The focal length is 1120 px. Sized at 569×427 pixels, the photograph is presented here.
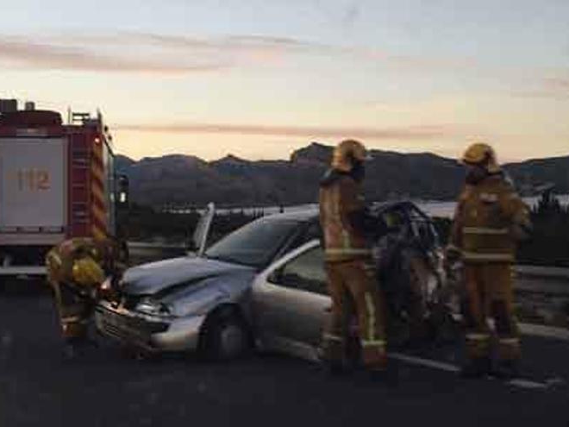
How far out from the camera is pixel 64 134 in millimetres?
17937

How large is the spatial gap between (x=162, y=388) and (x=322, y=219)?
1855 millimetres

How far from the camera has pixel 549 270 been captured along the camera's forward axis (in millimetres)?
11826

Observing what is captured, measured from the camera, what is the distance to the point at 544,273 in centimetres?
1189

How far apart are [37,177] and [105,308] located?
327 inches

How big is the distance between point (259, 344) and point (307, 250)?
3.06 feet

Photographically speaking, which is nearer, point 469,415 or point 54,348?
point 469,415

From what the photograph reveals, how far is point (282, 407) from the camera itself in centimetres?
771

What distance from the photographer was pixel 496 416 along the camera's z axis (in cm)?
735

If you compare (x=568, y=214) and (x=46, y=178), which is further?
(x=568, y=214)

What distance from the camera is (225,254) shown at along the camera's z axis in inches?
418

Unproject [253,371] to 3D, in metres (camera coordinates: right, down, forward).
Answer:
(-0.25, 1.30, 9.24)

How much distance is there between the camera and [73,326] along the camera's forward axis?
404 inches

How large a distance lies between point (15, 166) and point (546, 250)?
9346 millimetres

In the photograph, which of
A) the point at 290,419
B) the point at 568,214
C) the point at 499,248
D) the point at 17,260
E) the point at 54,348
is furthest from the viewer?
the point at 568,214

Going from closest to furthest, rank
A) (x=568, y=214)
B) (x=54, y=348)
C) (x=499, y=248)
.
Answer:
(x=499, y=248)
(x=54, y=348)
(x=568, y=214)

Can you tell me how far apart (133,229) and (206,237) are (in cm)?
2120

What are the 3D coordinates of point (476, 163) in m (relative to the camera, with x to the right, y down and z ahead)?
(1.50, -0.39, 8.77)

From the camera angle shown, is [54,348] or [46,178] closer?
[54,348]

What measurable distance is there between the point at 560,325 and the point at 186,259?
420 centimetres

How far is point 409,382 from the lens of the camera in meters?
8.74

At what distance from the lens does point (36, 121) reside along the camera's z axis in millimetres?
18154

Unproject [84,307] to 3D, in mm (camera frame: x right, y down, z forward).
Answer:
(-1855, 874, 10413)
